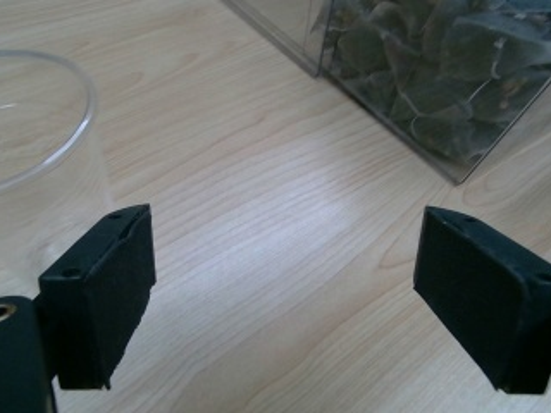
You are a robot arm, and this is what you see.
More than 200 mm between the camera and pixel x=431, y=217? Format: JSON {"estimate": false}
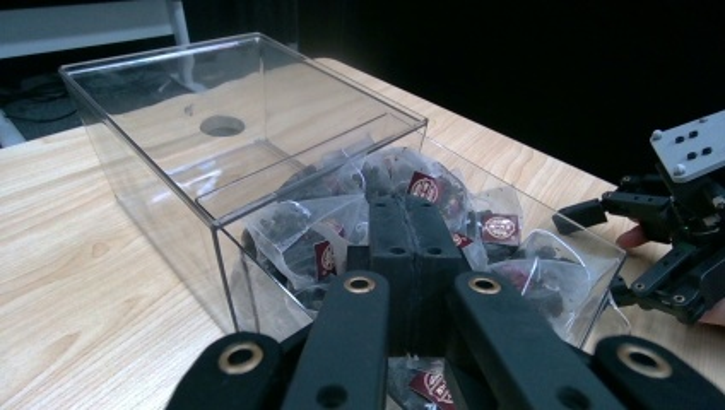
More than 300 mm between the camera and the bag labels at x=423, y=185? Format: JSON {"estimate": false}
